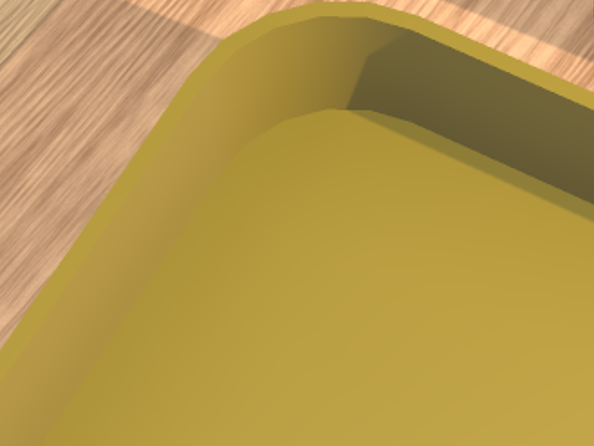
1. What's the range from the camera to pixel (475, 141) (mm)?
478
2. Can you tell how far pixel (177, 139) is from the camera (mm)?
447
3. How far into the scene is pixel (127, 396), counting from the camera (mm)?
456
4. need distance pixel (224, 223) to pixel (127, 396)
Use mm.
48
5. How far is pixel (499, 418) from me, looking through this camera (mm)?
449
